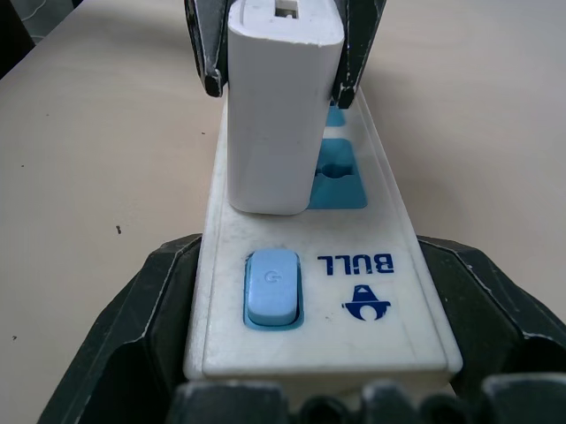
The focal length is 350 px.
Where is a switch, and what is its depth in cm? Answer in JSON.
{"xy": [271, 288], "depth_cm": 7.2}
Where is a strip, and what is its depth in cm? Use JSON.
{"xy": [309, 291], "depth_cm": 7.5}
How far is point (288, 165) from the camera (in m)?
0.080
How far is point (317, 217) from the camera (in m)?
0.090
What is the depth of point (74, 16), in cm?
24.8
